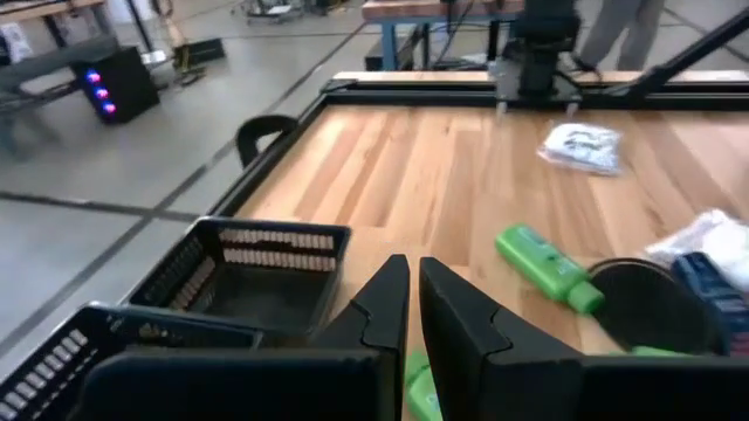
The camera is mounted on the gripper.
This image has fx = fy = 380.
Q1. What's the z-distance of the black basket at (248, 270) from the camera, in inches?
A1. From where the picture was taken, the black basket at (248, 270) is about 14.9 inches away.

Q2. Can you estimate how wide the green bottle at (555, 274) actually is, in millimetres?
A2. To grasp the green bottle at (555, 274), the gripper must open about 35 millimetres.

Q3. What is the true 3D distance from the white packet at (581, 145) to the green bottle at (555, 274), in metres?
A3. Between the white packet at (581, 145) and the green bottle at (555, 274), the distance is 0.249 metres.

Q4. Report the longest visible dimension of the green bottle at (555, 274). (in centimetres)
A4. From one end to the other, the green bottle at (555, 274) is roughly 10.1 centimetres.

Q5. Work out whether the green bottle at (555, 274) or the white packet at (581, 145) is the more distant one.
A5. From the camera's viewpoint, the farther of the green bottle at (555, 274) and the white packet at (581, 145) is the white packet.

